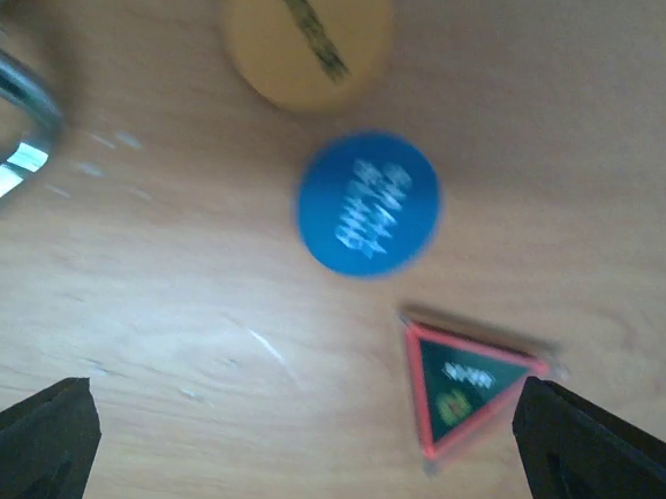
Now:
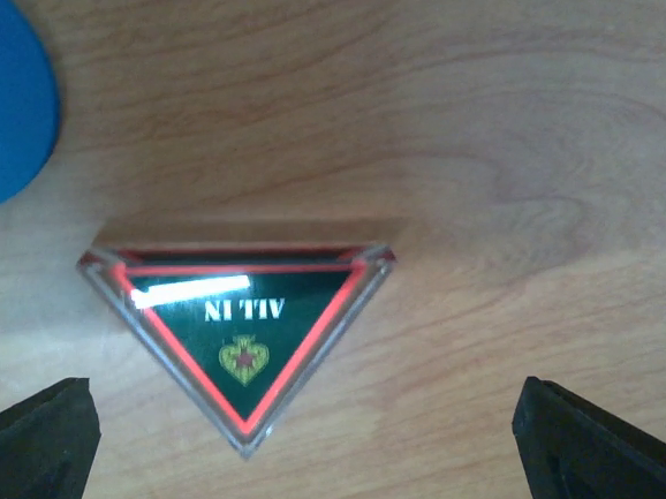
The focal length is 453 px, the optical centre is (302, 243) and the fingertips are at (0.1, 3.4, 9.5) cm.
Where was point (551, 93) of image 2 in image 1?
out of view
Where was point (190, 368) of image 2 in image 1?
[422, 402]
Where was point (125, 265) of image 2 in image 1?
[416, 330]
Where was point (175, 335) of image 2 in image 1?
[423, 380]
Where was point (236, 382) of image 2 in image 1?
[442, 421]
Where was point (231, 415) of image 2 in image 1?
[429, 442]
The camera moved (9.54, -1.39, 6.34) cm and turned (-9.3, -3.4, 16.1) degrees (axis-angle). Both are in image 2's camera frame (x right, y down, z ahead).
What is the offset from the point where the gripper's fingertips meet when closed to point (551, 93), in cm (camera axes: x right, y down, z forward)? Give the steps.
In image 1: out of view, so can't triangulate
Depth by eye: about 10.1 cm
Right of the camera = (x - centre x) * depth / focal length = (551 - 302) * 10.1 / 453 = 5.6 cm
Down from the camera = (y - centre y) * depth / focal length = (93 - 243) * 10.1 / 453 = -3.3 cm
From the fingertips = (right, down, depth) - fingertips = (5.6, -3.3, 10.1) - (0.1, 3.4, 9.5) = (5.5, -6.7, 0.6) cm
Between the fingers? no
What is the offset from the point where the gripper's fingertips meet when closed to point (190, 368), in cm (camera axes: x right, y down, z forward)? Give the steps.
In image 1: (422, 402)
Lens distortion: small
Corrected for the turn = (422, 402) rotated by (9.3, 3.4, -16.1) degrees = (475, 285)
Shift in x = 475 - 190 = 285 px
Pixels from centre = 475 - 302 = 173 px
Depth = (focal length * move right - pixels from centre * move ahead) / shift = (453 * 9.54 - 173 * 6.34) / 285 = (4321.62 - 1096.82) / 285 = 3224.8 / 285 = 11.3 cm
Right of the camera = (x - centre x) * depth / focal length = (190 - 302) * 11.3 / 453 = -2.8 cm
Down from the camera = (y - centre y) * depth / focal length = (368 - 243) * 11.3 / 453 = 3.1 cm
From the fingertips = (right, down, depth) - fingertips = (-2.8, 3.1, 11.3) - (0.1, 3.4, 9.5) = (-2.9, -0.3, 1.8) cm
Between the fingers? no
